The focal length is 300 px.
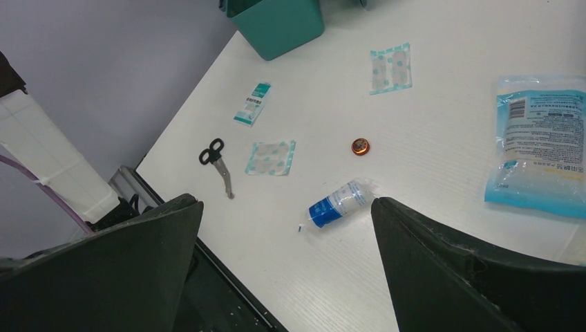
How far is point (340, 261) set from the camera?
15.49 inches

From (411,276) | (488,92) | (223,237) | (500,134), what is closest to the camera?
(411,276)

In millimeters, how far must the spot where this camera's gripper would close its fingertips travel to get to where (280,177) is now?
346

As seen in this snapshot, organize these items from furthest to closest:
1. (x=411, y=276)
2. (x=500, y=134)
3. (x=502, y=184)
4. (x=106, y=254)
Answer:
(x=500, y=134) → (x=502, y=184) → (x=411, y=276) → (x=106, y=254)

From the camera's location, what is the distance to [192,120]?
2.234 feet

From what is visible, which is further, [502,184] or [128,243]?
[502,184]

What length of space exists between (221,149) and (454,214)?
418 mm

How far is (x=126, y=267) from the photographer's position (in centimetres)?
8.2

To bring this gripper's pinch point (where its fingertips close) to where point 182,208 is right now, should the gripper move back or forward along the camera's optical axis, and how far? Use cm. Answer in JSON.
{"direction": "back", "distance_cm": 2.4}

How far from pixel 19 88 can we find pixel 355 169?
42.6 centimetres

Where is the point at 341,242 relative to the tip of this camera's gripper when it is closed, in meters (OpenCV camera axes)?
(0.070, 0.087, 0.253)

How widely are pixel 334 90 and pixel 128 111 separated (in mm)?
492

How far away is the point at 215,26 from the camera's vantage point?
75.9 cm

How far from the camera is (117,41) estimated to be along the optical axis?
0.62 meters

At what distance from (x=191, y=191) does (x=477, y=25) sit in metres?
0.56

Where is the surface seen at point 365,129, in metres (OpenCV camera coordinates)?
(0.114, -0.053, 0.456)

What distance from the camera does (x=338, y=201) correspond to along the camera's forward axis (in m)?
0.40

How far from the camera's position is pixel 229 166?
1.848ft

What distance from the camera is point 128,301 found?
8.4 centimetres

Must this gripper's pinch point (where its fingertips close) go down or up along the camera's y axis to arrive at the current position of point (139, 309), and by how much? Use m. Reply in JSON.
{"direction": "down", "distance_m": 0.026}

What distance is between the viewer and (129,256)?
0.276 ft

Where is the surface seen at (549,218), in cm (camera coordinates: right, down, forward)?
(27.0, 5.6, 30.7)

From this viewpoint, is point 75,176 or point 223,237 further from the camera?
point 223,237

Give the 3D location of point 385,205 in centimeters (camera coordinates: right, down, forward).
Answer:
(4.2, 1.8, 13.2)

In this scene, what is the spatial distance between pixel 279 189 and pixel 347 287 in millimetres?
183

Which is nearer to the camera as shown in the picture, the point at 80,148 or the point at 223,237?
the point at 223,237

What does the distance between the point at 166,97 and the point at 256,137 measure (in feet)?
1.10
